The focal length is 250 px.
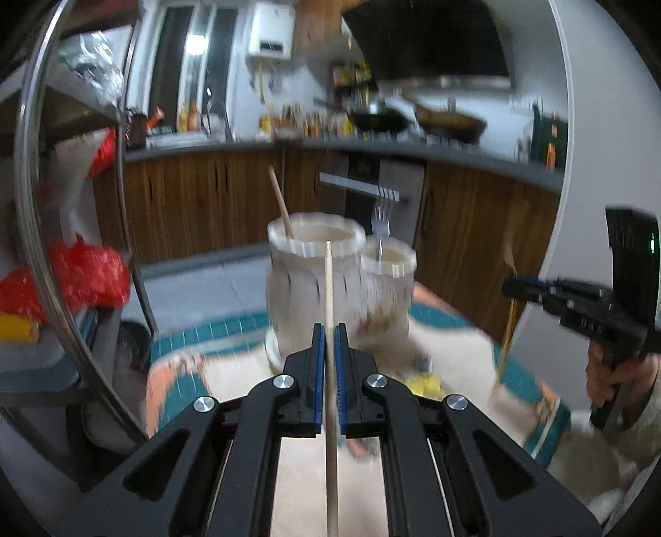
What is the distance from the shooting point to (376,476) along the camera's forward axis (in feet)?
0.522

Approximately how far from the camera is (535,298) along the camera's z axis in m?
0.162

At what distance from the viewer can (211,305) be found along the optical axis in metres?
1.204

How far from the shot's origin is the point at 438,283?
746mm

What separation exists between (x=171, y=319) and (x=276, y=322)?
1.116 meters

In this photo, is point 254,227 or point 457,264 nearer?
point 457,264

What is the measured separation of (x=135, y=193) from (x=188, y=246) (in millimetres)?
483

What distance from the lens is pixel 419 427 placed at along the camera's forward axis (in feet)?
0.181

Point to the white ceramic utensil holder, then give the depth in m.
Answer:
(310, 289), 0.200 m

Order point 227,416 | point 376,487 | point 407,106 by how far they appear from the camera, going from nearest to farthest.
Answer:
point 227,416 < point 376,487 < point 407,106

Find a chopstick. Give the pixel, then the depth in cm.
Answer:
(281,203), 23.2 cm

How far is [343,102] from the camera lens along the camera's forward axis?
5.439 feet

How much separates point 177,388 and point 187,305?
1.121 meters

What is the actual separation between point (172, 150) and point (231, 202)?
0.498 m

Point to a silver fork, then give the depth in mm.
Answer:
(381, 223), 320 mm

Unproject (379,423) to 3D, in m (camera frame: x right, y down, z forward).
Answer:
(0.015, 0.044, 0.063)

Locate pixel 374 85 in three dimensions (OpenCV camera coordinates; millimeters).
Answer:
(310, -1227, 1334)

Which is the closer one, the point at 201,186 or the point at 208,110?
the point at 201,186

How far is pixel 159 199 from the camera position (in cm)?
118.3

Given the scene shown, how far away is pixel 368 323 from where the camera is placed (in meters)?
0.261
